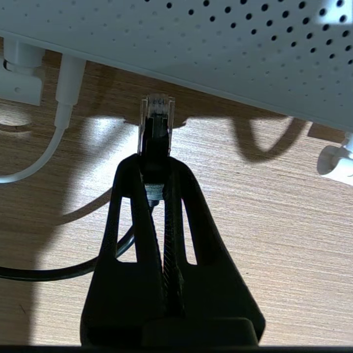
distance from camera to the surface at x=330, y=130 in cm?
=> 16.4 centimeters.
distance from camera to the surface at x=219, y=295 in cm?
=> 8.0 centimeters.
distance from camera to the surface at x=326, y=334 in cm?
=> 24.5 centimeters.
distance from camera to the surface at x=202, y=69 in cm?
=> 10.1 centimeters.
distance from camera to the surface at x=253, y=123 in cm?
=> 15.7 centimeters.
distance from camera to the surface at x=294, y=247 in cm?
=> 19.9 centimeters.
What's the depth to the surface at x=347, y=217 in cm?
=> 19.3 centimeters.
